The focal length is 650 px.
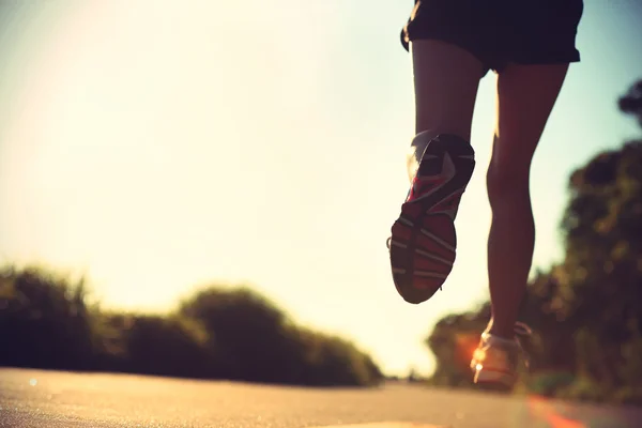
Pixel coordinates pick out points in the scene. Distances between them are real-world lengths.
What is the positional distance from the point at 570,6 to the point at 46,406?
2.14m

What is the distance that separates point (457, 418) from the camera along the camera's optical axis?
4.38 m

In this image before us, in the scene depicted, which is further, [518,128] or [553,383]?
[553,383]

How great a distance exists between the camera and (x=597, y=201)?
20547 mm

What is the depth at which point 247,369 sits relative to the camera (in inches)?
360

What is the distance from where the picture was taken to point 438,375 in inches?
1732

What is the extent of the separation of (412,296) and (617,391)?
72.5ft

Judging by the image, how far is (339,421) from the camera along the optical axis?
115 inches

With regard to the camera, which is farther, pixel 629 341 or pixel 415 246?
pixel 629 341

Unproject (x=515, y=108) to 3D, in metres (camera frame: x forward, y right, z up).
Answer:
(2.28, 0.68, 0.37)

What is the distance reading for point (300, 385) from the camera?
9.45 metres

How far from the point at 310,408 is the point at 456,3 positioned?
2534mm

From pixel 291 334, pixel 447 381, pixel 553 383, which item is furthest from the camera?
pixel 447 381

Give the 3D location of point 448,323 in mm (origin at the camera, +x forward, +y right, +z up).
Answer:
(46250, 9110, -7814)

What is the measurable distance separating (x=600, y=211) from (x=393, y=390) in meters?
10.7

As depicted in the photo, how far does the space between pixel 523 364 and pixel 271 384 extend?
256 inches

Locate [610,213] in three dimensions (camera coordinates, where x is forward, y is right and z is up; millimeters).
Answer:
(17312, 7719, 14)

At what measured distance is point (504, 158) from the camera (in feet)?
7.64

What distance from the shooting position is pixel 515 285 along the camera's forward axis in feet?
7.49

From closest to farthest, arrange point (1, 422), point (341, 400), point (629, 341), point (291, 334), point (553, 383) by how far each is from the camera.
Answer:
point (1, 422), point (341, 400), point (291, 334), point (629, 341), point (553, 383)

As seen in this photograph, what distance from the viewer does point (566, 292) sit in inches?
778

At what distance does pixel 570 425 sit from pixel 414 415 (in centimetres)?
184

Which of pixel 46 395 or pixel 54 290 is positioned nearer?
pixel 46 395
